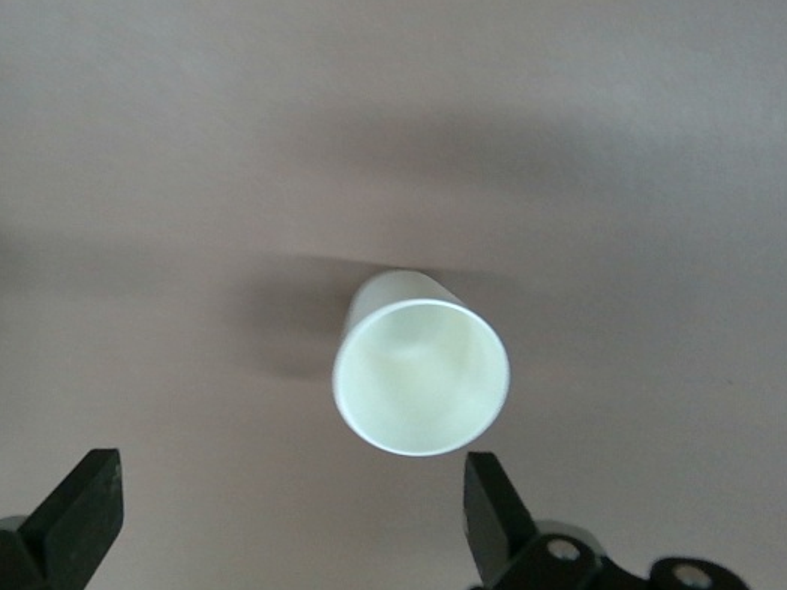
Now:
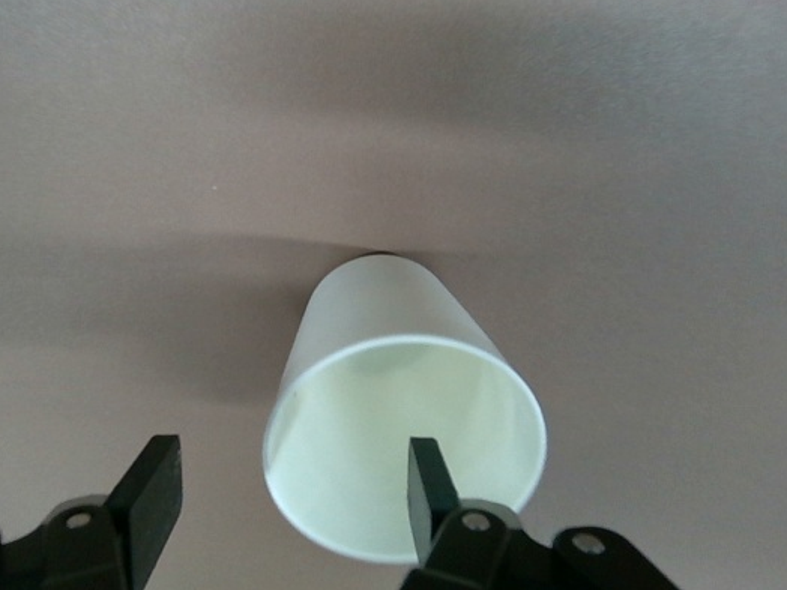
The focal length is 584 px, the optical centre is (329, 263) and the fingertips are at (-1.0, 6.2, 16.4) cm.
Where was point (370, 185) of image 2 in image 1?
[394, 223]
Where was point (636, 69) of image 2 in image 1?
[567, 152]
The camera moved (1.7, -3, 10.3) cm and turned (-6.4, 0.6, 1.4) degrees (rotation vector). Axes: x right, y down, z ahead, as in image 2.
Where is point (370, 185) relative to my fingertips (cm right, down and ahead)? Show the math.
In image 1: (394, 223)
Lens distortion: small
With the camera's turn undone = (394, 223) rotated by (6.4, -0.6, -1.4) degrees = (387, 155)
Disparity in y = 155 - 185 = -30 px
Pixels from centre = 155 - 263 = -108 px
Depth = (focal length * move down - pixels from centre * move ahead) / disparity = (584 * (-3) - (-108) * 10.3) / (-30) = (-1752 - (-1112.4)) / (-30) = -639.6 / (-30) = 21.3 cm
Right of the camera = (x - centre x) * depth / focal length = (370 - 329) * 21.3 / 584 = 1.5 cm
Down from the camera = (y - centre y) * depth / focal length = (185 - 263) * 21.3 / 584 = -2.8 cm
From the fingertips = (right, down, depth) - fingertips = (1.5, -2.8, 21.3) - (-1.0, 6.2, 16.4) = (2.5, -9.0, 4.9) cm
Between the fingers? no
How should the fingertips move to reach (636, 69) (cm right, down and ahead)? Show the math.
In image 1: (567, 152)
Lens distortion: small
With the camera's turn undone = (567, 152) rotated by (6.4, -0.6, -1.4) degrees = (563, 77)
Disparity in x = 563 - 636 = -73 px
Pixels from centre = 563 - 329 = 234 px
Depth = (focal length * move right - pixels from centre * move ahead) / disparity = (584 * 1.7 - 234 * 10.3) / (-73) = (992.8 - 2410.2) / (-73) = -1417.4 / (-73) = 19.4 cm
Right of the camera: about 10.3 cm
Down from the camera: about -6.5 cm
From the fingertips = (right, down, depth) - fingertips = (10.3, -6.5, 19.4) - (-1.0, 6.2, 16.4) = (11.3, -12.7, 3.0) cm
Between the fingers? no
